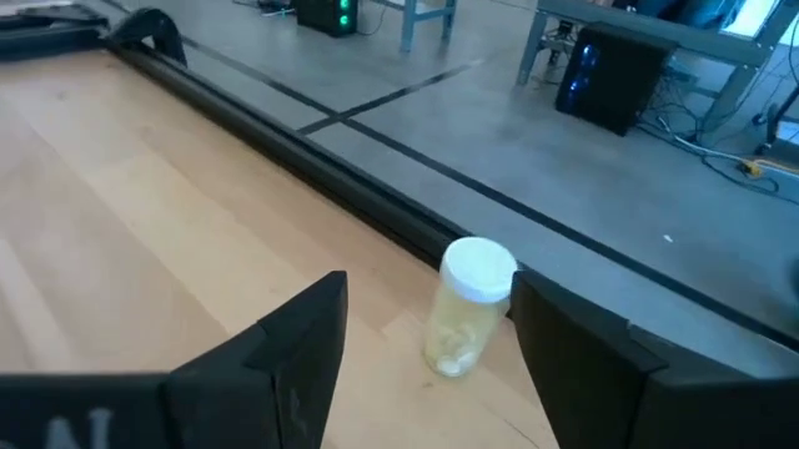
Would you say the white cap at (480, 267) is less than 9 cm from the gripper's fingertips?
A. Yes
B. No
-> A
